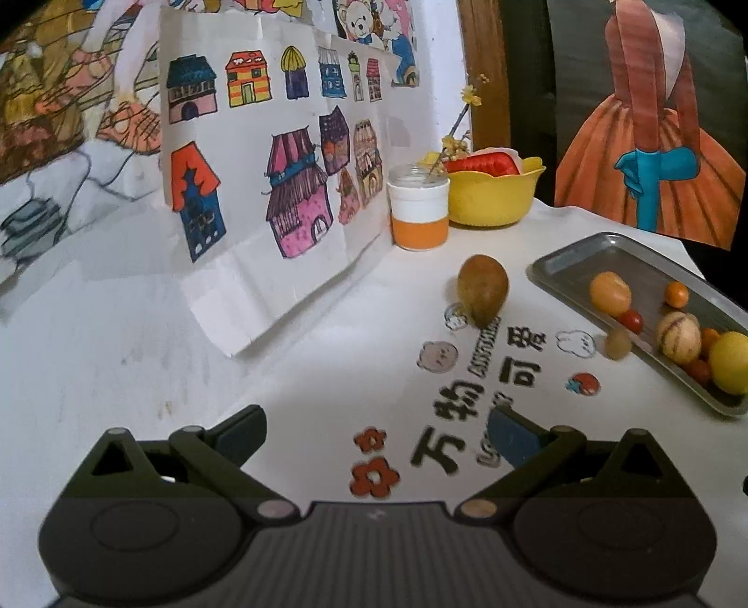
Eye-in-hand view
Operator: If the photo were a map with north at the top, would the small round brown fruit located at (618, 344) be north of the orange-and-white jar? Format: JSON
Robot: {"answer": "no"}
Operator: Someone says the orange-and-white jar is nearer to the camera than the small round brown fruit located at (618, 344). Are they right? Format: JSON
Robot: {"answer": "no"}
Operator: Measured horizontally, which is nearer the right border of the photo: the small round brown fruit located at (618, 344) or the orange-and-white jar? Format: JSON
Robot: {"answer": "the small round brown fruit"}
Operator: To narrow the gap between the orange-and-white jar and the small round brown fruit located at (618, 344) by nudging only the small round brown fruit located at (618, 344), which side of the small round brown fruit located at (618, 344) do you touch, left or right, in the camera's view? Format: JSON
Robot: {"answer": "right"}
Operator: First claim: the small round brown fruit located at (618, 344) is closer to the camera than the orange-and-white jar. Second claim: the orange-and-white jar is closer to the camera than the small round brown fruit located at (618, 344). Which should be rejected, the second claim or the first claim? Format: JSON
Robot: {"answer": "the second claim"}
